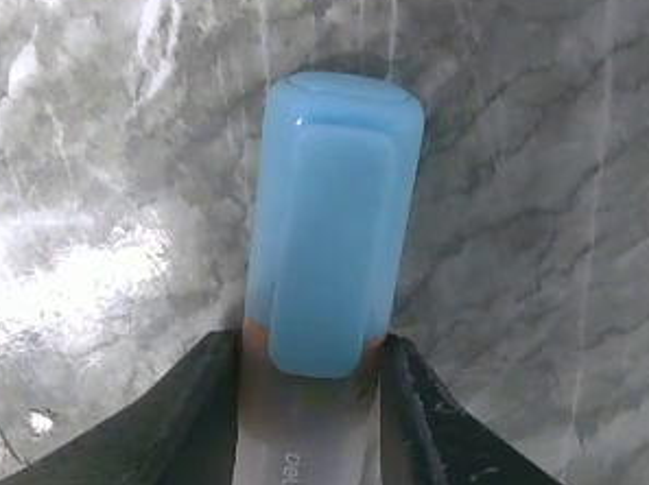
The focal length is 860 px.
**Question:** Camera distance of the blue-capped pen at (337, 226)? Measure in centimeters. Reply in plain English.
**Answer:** Measured from the camera, the blue-capped pen at (337, 226) is 12.8 cm away.

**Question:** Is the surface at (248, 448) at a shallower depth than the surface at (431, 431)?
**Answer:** No

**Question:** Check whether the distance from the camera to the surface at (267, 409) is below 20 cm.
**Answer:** Yes

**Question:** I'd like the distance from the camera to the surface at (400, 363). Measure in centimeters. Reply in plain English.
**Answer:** The scene depth at the surface at (400, 363) is 12.7 cm.

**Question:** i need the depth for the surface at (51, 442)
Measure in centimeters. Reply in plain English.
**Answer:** The camera's distance to the surface at (51, 442) comes out to 16.2 cm.

